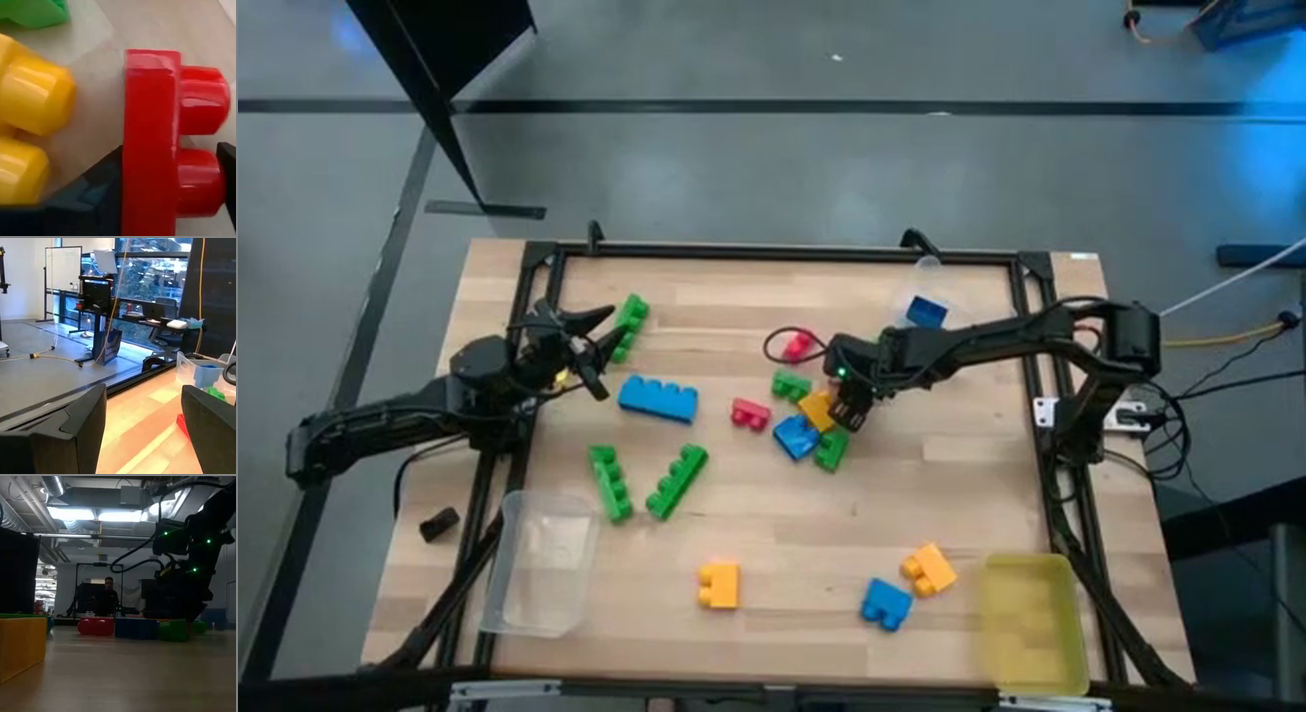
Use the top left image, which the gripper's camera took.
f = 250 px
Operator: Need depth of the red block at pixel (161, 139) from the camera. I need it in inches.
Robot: 3.3in.
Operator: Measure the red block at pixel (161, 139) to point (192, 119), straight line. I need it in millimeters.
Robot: 15mm.
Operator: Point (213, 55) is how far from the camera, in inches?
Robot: 4.4in.
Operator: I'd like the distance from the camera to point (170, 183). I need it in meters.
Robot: 0.084m.
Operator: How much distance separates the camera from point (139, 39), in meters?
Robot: 0.112m.
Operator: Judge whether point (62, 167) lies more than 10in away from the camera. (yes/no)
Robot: No.
